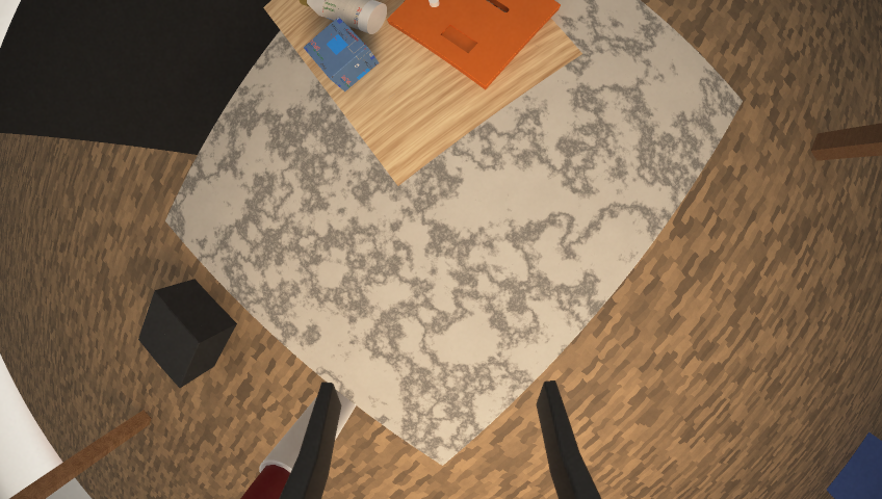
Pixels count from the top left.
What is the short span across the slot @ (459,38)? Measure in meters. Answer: 0.019 m
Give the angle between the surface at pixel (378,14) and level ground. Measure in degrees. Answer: 89 deg
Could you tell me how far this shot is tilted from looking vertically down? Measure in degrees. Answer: 9 deg
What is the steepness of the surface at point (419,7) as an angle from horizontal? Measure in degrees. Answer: 0 deg
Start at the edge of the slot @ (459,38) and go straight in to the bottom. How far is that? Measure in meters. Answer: 0.004 m
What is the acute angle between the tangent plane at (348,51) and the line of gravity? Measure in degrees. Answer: 90 deg
